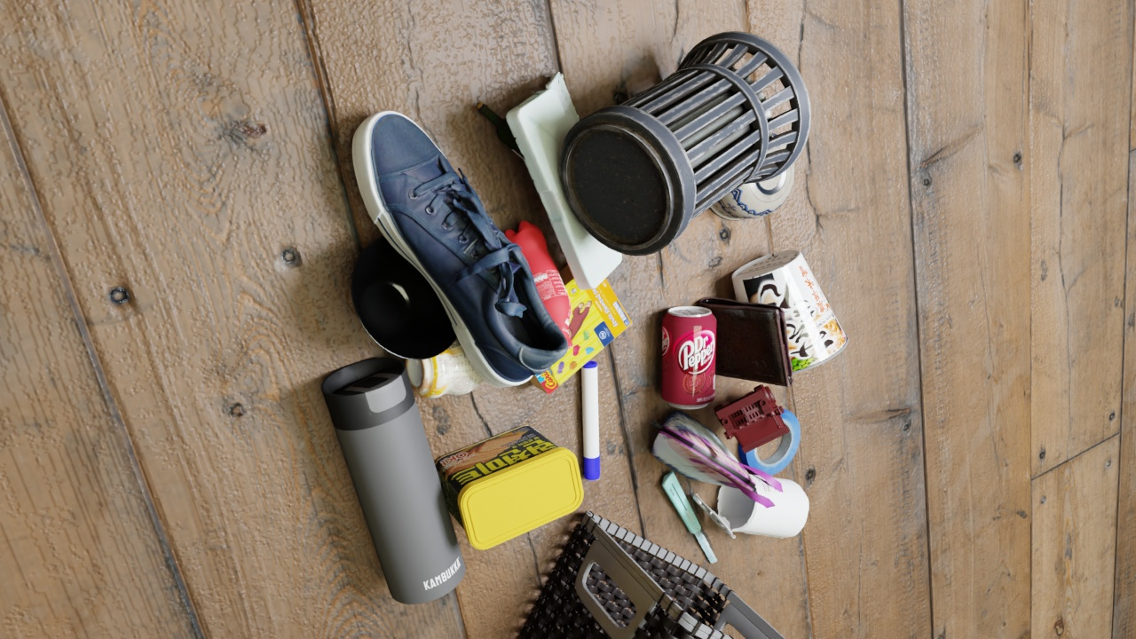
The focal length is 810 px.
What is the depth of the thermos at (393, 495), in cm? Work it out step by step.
Edge pixels: (357, 362), (436, 599)
True span parallel to the image plane ≈ 25.3 cm
Span in the image = √((436 - 357)² + (599 - 362)²) = 250 px
Distance from the camera = focal length · true span / span in the image = 810 · 25.3 / 250 = 82.0 cm
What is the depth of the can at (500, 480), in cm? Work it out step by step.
Edge pixels: (448, 509), (576, 456)
True span parallel to the image plane ≈ 14.7 cm
Span in the image = √((576 - 448)² + (509 - 456)²) = 139 px
Distance from the camera = focal length · true span / span in the image = 810 · 14.7 / 139 = 85.7 cm
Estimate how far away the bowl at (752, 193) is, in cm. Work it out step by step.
Edge pixels: (711, 210), (794, 176)
True span parallel to the image plane ≈ 10.7 cm
Span in the image = √((794 - 711)² + (210 - 176)²) = 90 px
Distance from the camera = focal length · true span / span in the image = 810 · 10.7 / 90 = 96.3 cm
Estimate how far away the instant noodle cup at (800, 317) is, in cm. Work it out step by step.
Edge pixels: (760, 257), (818, 364)
True span parallel to the image plane ≈ 15.0 cm
Span in the image = √((818 - 760)² + (364 - 257)²) = 122 px
Distance from the camera = focal length · true span / span in the image = 810 · 15.0 / 122 = 99.6 cm
